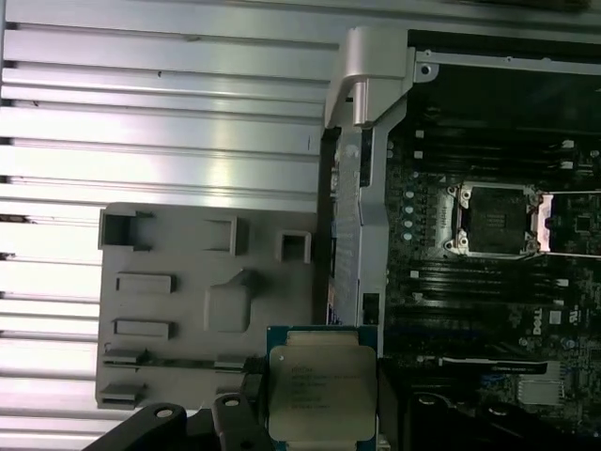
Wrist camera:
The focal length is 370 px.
Query: What's the z-distance of the cpu seen at 321,389 from the camera?
Result: 14.3 centimetres
Query: Tell me how far into the scene the grey parts fixture seen at 178,302 sits, measured from the camera.
Result: 37.5 centimetres
Query: Give me the range from the camera to point 201,142.
Result: 38.3 centimetres
Query: distance the cpu seen at 321,389 and point 199,26
Result: 38.1 centimetres
